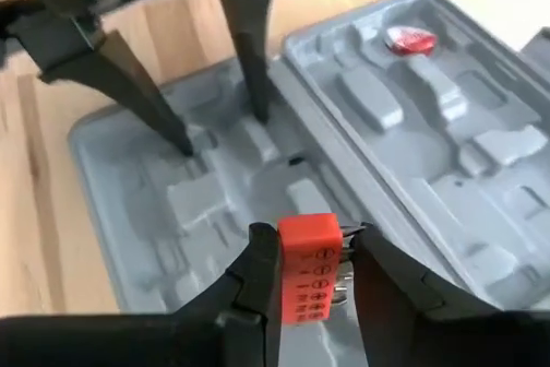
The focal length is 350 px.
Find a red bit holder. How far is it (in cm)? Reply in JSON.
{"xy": [308, 248], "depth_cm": 9.7}
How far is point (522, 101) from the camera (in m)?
0.249
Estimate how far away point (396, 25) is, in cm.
26.1
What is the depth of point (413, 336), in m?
0.062
